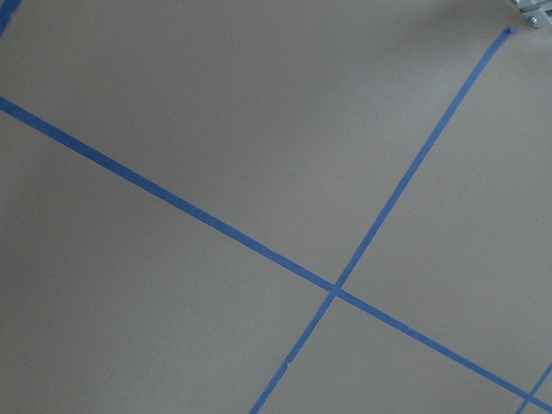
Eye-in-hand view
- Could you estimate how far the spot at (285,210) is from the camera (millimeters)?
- Approximately 423 mm.
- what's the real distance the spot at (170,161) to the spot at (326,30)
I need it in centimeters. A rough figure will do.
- That's roughly 20 cm.
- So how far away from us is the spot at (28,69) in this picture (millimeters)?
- The depth is 331 mm.
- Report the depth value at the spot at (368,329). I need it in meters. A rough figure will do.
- 0.49 m from the camera.
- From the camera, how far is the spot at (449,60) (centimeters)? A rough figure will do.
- The depth is 43 cm.
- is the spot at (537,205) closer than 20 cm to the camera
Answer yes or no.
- No.
